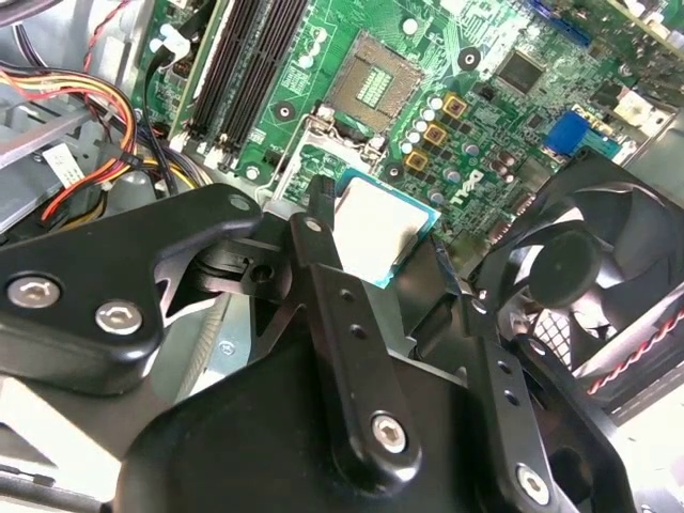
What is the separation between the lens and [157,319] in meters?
0.070

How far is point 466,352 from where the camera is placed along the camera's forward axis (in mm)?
102

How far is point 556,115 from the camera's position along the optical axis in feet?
0.801

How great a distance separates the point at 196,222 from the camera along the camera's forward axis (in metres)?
0.095

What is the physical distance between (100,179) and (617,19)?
0.810 feet

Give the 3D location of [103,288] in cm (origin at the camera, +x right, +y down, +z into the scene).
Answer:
(-4.0, 0.6, 7.0)

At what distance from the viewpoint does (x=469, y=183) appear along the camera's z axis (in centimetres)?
26.8

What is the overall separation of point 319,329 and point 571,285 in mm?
138

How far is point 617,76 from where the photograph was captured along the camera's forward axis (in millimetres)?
232

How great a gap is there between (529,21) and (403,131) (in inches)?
3.33

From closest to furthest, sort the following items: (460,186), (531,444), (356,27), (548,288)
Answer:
(531,444), (548,288), (356,27), (460,186)

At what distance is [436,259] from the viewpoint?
13.6 cm

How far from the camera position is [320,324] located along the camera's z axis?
0.263 feet

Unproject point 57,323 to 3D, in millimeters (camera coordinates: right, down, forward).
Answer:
(-42, 10, 61)

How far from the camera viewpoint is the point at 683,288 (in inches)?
5.23

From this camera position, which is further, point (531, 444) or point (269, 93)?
point (269, 93)

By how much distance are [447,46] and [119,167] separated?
186 millimetres

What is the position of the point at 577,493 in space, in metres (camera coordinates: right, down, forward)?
(0.050, 0.051, 0.089)

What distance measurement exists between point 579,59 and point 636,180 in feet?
0.315

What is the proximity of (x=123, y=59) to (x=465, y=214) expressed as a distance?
0.739 ft

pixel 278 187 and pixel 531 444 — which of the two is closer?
pixel 531 444

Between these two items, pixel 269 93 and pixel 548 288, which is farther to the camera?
pixel 269 93

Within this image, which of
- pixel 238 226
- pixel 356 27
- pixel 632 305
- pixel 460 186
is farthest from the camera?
pixel 460 186
